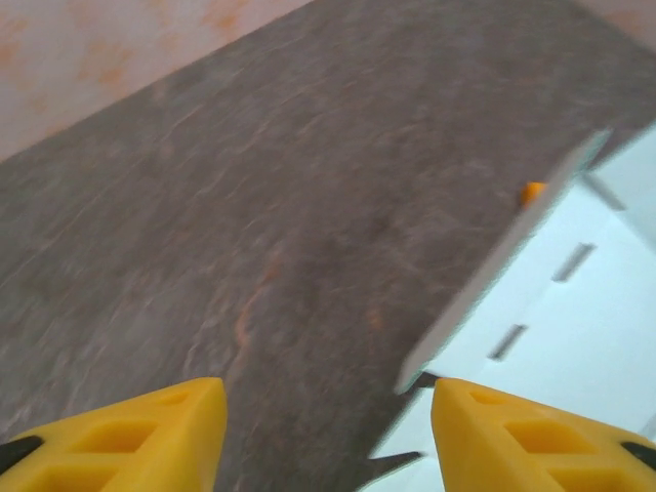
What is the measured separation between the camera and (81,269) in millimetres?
342

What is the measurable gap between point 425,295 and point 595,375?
0.569ft

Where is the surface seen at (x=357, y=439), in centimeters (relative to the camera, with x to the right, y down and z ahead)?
(2.6, 14.8, 30.8)

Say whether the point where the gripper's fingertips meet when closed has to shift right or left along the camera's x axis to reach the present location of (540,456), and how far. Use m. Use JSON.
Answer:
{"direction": "right", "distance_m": 0.031}

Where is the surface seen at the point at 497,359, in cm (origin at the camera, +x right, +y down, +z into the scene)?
(7.8, 5.0, 17.9)

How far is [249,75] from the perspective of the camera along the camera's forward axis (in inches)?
17.82

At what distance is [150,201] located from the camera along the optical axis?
0.375 metres

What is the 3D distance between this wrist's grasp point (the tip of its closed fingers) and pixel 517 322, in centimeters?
11.6

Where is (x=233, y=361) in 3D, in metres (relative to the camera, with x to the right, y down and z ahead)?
(-0.072, 0.092, 0.323)

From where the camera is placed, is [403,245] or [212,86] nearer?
[403,245]

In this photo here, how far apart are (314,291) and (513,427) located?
0.945 ft

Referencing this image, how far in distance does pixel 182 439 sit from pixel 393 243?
0.328 metres

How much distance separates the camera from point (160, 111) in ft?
1.377

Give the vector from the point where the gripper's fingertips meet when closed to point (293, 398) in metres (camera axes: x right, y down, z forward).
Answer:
(-0.024, 0.084, 0.223)

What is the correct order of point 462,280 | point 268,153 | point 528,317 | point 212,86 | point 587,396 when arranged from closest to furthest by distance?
point 528,317
point 587,396
point 462,280
point 268,153
point 212,86

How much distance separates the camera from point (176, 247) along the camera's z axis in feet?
1.176

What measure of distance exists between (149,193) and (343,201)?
7.29 inches

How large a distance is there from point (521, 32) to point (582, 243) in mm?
489

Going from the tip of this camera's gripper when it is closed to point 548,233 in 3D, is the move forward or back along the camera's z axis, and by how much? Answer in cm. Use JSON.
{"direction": "forward", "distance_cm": 6.8}

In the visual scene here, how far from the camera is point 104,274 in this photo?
0.342 metres

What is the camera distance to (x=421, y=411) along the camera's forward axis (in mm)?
161

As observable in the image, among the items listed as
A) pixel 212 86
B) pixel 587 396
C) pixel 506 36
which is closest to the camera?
pixel 587 396

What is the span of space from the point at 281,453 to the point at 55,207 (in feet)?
0.956

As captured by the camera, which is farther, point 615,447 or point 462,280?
point 462,280

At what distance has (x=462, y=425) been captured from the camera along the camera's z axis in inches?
2.93

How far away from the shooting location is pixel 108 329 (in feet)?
1.061

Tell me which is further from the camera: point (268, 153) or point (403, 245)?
point (268, 153)
